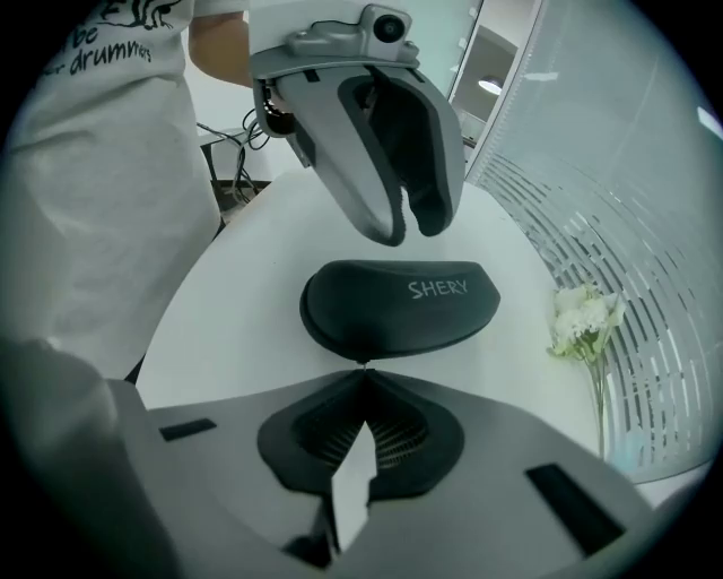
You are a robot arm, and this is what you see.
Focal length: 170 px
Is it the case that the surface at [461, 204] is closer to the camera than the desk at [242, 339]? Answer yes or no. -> No
